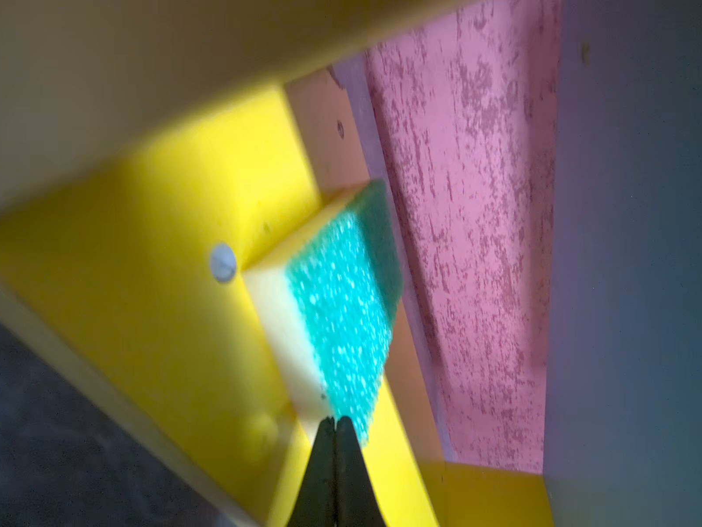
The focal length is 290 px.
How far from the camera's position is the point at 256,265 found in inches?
3.43

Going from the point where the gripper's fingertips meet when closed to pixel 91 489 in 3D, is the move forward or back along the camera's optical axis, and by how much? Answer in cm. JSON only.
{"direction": "back", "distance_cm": 3.8}

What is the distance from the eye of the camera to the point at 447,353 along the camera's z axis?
0.526 metres

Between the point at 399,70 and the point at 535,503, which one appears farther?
the point at 535,503

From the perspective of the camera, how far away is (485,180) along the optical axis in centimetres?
35.9

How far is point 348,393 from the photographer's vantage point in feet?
0.330

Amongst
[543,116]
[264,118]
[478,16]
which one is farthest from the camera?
[543,116]

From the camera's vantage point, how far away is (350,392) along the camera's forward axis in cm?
10.2

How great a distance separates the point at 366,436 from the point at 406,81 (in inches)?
13.00

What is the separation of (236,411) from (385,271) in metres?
0.096

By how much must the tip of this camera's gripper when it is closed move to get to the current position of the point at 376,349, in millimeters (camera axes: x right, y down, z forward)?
(16, -16, 33)

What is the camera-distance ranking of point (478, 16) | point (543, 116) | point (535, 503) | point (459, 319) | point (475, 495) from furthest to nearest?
point (459, 319), point (475, 495), point (535, 503), point (543, 116), point (478, 16)

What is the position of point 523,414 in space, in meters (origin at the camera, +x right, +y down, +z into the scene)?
(0.315, 0.259, 0.565)

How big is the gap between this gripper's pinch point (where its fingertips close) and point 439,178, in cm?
33.3

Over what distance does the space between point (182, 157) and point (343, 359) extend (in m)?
0.074

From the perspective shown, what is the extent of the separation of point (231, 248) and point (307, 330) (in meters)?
0.031

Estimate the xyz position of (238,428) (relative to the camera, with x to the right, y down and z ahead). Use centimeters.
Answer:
(-3.1, 4.2, 7.9)

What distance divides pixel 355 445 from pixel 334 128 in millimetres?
146

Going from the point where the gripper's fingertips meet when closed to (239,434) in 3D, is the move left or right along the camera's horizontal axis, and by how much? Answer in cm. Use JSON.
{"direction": "left", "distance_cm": 2.5}

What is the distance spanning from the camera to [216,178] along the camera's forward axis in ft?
0.263

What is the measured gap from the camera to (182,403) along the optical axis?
65mm

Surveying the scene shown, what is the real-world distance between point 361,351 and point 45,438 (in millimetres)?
86

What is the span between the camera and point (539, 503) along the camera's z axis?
37.1 centimetres

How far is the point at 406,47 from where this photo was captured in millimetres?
308

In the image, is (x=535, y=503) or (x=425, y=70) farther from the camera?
(x=535, y=503)

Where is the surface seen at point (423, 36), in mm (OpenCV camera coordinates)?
(72, -212, 300)

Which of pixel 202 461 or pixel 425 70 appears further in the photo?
pixel 425 70
